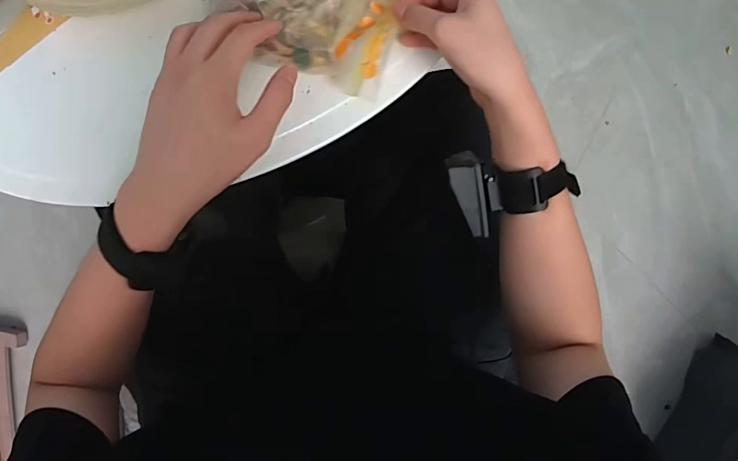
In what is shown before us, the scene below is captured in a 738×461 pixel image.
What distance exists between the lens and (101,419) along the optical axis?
0.31m

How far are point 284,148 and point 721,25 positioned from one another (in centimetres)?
161.2

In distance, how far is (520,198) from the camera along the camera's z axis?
1.211ft

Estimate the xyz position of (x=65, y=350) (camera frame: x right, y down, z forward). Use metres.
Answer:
(-0.232, 0.101, 0.310)

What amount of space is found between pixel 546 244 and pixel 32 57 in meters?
0.51

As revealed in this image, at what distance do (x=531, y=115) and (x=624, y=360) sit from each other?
41.13 inches

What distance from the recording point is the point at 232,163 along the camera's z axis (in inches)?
11.68

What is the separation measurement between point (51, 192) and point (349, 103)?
11.43 inches

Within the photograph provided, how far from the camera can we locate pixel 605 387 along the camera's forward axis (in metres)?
1.10

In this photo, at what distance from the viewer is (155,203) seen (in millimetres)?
283

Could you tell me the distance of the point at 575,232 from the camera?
1.220 feet

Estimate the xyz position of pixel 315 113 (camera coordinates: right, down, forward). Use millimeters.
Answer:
(-45, -100, 399)

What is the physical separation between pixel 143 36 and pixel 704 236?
143.2cm

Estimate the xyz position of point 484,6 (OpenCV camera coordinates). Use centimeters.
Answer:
(9.5, -16.9, 33.3)

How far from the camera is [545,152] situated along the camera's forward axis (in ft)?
1.14

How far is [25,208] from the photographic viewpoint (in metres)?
0.87

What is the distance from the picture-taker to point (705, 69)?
113.0 centimetres
